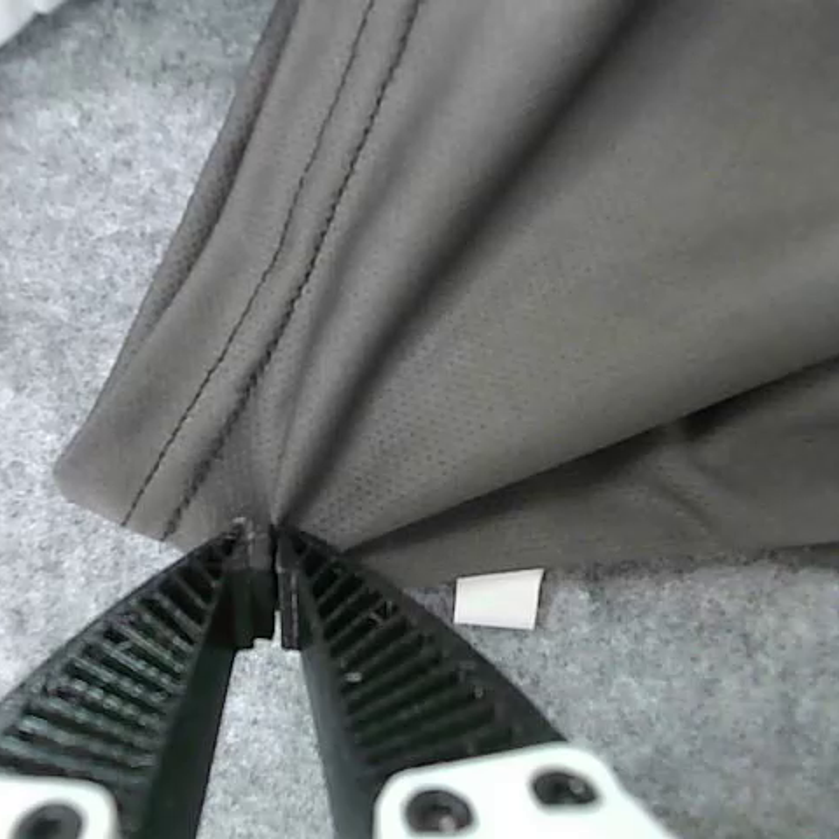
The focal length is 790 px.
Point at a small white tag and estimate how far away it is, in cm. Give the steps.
Position in the image: (500, 600)
Edges: (454, 594), (538, 600)
Size in pixels = √((538 - 454)² + (600 - 594)²) = 84 px
Physical size ≈ 1.5 cm
Distance = focal length × physical size / size in pixels = 790 × 1.5 / 84 = 14.1 cm
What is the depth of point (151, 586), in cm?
10.8
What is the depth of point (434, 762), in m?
0.08
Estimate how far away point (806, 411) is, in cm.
12.7
